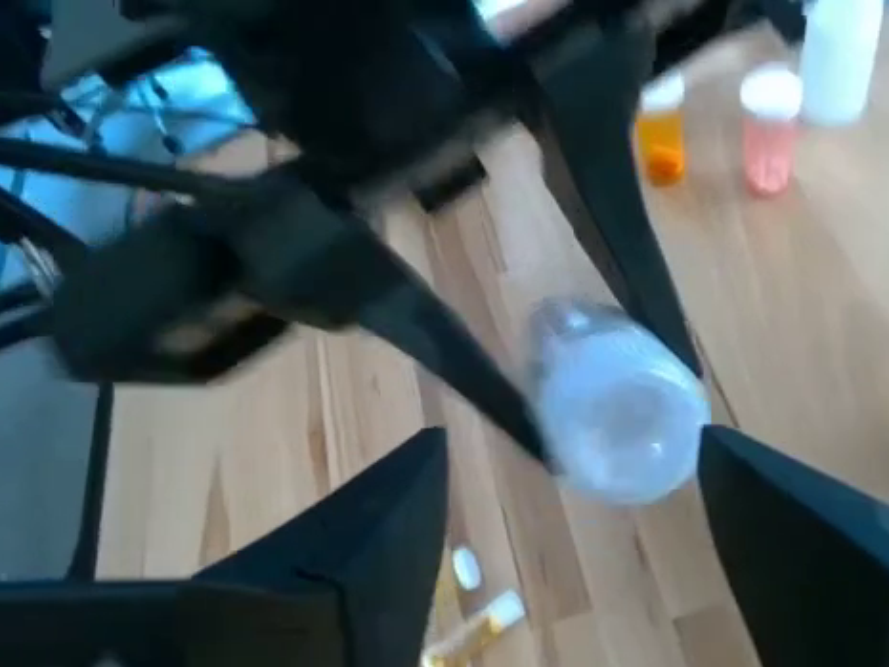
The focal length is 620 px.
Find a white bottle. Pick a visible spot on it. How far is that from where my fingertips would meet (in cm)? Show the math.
Where the fingertips would meet: pixel (585, 449), depth ≈ 10.9 cm
White bottle: pixel (842, 60), depth ≈ 29.6 cm
Ahead = object depth − fingertip depth = 29.6 − 10.9 = 18.7 cm
Right of the fingertips ≈ 14.2 cm
Down from the fingertips ≈ -15.6 cm
Straight-line distance = √(ahead² + right² + down²) = √(18.7² + 14.2² + (-15.6)²) = 28.2 cm
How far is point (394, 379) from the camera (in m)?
0.516
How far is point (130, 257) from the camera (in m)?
0.132
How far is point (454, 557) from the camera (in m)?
0.428
